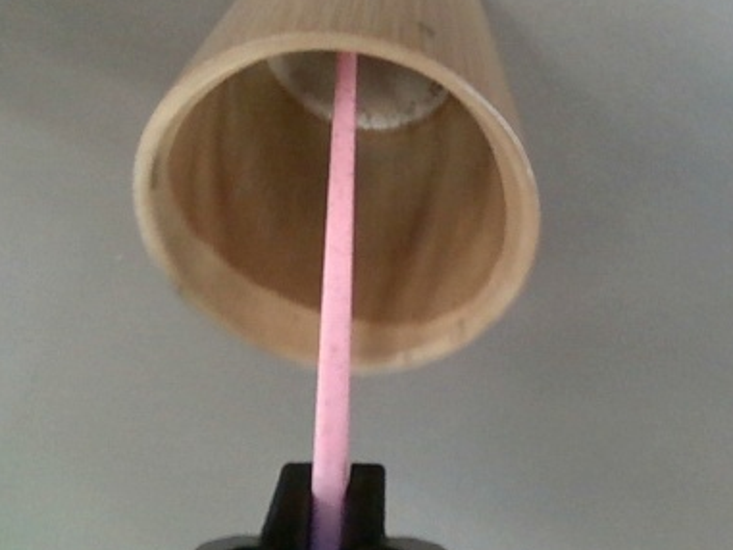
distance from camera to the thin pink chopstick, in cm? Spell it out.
seventeen centimetres
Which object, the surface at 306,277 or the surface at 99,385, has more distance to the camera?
the surface at 99,385
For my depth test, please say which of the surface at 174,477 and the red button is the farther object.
no red button in this image
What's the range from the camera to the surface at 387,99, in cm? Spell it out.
twenty-five centimetres
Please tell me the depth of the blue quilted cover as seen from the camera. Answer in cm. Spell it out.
not in the image
